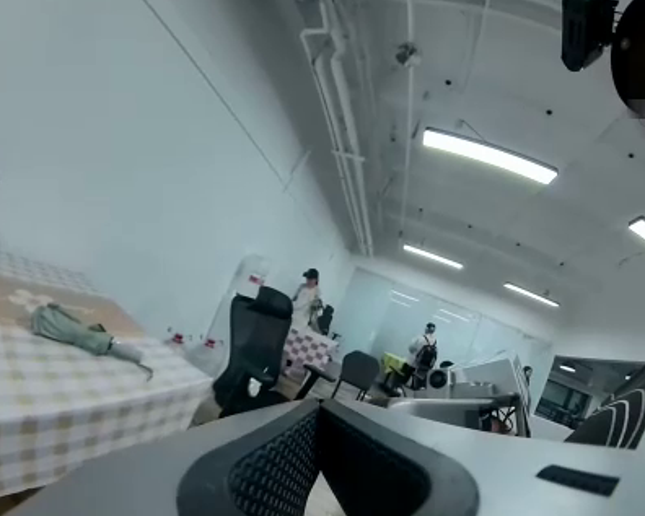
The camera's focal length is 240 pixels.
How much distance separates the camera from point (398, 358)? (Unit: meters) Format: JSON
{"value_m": 4.046}
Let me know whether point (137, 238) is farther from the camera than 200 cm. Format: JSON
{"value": false}
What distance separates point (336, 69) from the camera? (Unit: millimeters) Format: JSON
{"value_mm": 1637}
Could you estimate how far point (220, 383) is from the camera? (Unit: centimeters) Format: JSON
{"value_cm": 119.6}
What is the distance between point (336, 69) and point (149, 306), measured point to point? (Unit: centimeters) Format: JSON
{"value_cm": 220.7}
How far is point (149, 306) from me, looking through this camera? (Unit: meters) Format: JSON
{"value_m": 1.473}
